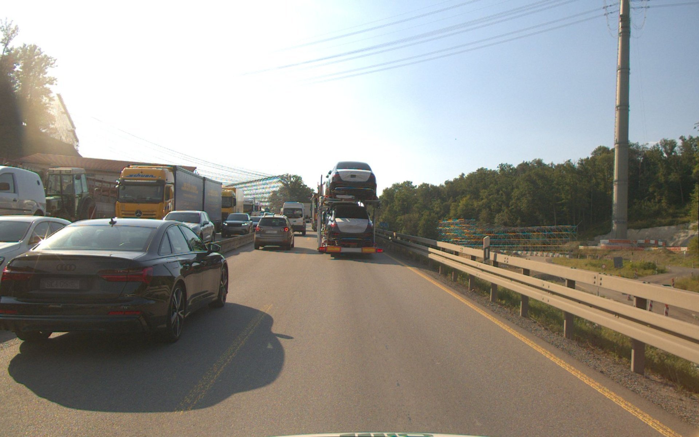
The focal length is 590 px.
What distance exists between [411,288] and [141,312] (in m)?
8.14

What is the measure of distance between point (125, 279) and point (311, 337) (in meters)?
2.73

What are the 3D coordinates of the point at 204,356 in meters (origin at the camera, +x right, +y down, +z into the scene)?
(-1.65, 1.47, 6.42)

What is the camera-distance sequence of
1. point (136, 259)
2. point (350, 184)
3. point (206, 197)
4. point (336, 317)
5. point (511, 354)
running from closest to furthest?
point (136, 259), point (511, 354), point (336, 317), point (350, 184), point (206, 197)

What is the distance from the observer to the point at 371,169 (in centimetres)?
2298

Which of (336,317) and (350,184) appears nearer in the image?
(336,317)

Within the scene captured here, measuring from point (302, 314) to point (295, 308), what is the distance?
644mm

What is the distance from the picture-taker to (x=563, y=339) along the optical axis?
7.95 metres

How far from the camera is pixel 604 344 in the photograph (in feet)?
27.5

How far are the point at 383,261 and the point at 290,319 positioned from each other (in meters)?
13.0

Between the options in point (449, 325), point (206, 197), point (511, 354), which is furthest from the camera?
point (206, 197)

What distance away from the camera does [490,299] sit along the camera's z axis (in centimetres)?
1231

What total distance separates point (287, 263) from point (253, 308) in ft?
31.3

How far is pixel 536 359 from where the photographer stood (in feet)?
21.6

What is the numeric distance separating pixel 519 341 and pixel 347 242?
55.5 feet

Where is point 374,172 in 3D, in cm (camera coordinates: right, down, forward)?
(76, -154, 2260)

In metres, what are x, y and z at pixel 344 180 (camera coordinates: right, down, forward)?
(-0.41, -1.23, 22.15)

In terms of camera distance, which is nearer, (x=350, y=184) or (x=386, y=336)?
(x=386, y=336)

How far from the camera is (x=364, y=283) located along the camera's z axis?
45.5 feet

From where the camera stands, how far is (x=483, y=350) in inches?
275

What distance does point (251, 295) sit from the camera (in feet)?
37.8

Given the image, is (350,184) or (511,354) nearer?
(511,354)

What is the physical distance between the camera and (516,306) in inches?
462
